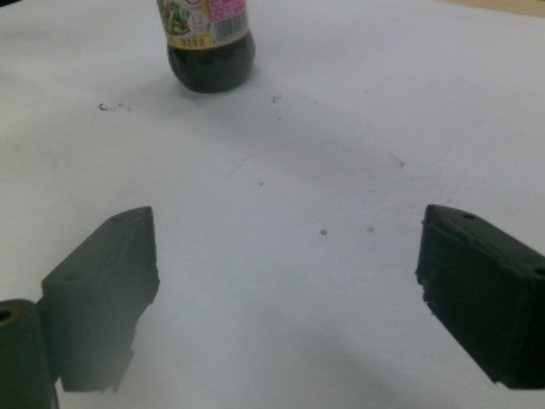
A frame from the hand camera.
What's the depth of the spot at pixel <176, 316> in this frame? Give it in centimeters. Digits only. 15.1
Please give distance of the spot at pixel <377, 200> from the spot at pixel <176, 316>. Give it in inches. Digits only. 4.3
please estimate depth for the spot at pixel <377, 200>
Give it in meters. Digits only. 0.188
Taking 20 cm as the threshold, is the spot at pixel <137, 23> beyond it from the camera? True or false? true
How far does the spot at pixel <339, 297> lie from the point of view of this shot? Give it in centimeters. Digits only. 15.2
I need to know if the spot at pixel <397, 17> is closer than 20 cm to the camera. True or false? false
